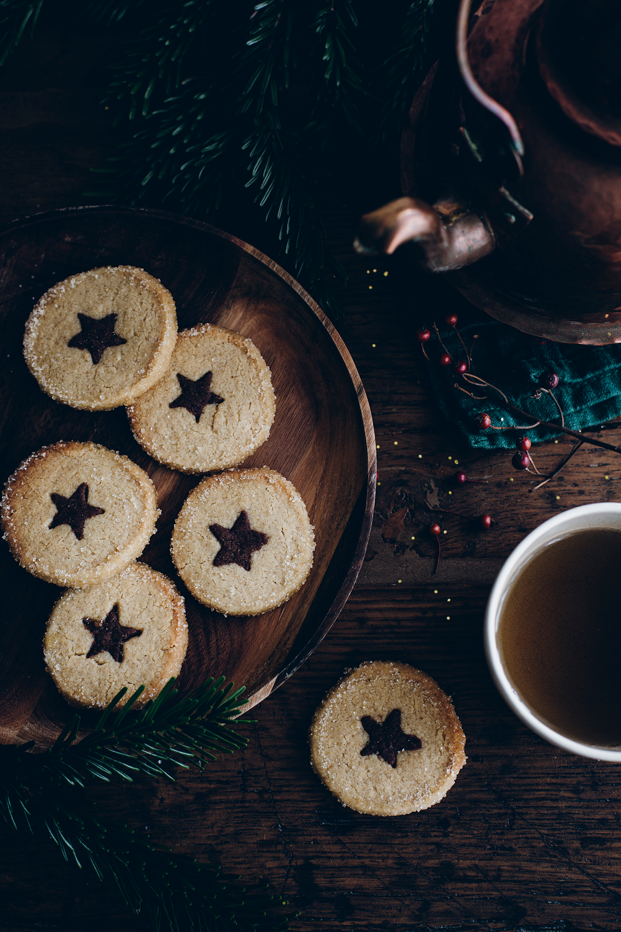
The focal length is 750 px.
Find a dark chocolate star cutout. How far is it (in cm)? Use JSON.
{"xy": [388, 737], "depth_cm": 26.8}
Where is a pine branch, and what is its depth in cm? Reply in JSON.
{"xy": [147, 736], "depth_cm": 22.1}
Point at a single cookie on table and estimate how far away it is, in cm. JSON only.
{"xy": [387, 739], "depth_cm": 26.8}
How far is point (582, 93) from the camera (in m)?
0.181
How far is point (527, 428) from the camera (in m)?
0.268
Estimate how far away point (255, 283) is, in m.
0.272
